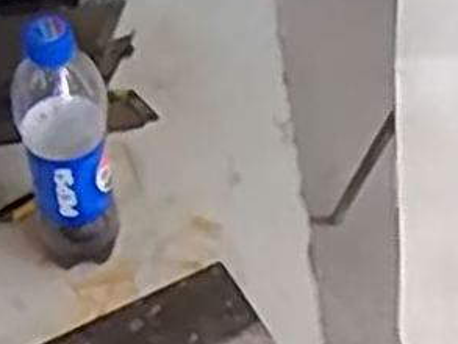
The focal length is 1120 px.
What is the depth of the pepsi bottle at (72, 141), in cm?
77.3
